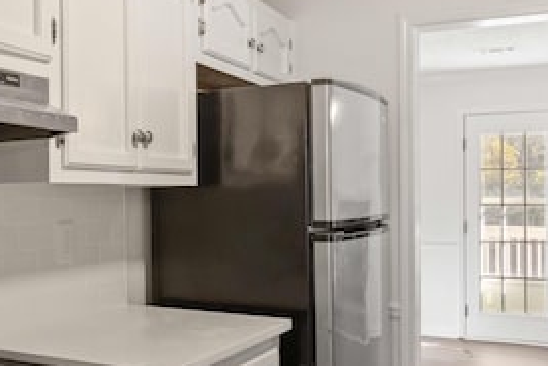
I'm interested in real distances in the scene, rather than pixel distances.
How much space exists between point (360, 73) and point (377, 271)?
3.22 ft

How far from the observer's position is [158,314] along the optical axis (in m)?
2.43

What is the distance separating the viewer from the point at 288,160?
2.41 meters

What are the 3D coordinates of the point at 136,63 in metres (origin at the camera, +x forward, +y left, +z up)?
(2.13, 0.42, 0.36)

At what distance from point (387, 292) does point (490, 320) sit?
3.81 meters

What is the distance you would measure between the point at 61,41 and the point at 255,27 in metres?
1.28

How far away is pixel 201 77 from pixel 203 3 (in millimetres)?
376

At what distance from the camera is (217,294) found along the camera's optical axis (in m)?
2.53

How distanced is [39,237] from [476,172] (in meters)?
5.14

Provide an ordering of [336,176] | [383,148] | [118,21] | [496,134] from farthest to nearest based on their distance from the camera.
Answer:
1. [496,134]
2. [383,148]
3. [336,176]
4. [118,21]

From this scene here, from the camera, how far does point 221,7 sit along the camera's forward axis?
2668 mm

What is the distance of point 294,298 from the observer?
2399 mm

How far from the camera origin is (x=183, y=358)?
5.80ft

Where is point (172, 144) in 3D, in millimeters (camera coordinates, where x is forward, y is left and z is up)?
(2316, 340, 127)

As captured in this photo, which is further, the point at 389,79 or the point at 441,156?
the point at 441,156

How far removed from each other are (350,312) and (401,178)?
2.90 ft

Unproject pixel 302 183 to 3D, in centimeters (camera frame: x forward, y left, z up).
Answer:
(239, -9, 0)

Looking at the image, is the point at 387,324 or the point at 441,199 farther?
the point at 441,199

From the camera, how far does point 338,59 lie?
11.0 ft

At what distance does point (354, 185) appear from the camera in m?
2.60

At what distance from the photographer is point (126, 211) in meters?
2.60

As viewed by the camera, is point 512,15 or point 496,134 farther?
point 496,134

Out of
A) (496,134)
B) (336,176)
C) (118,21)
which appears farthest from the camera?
(496,134)
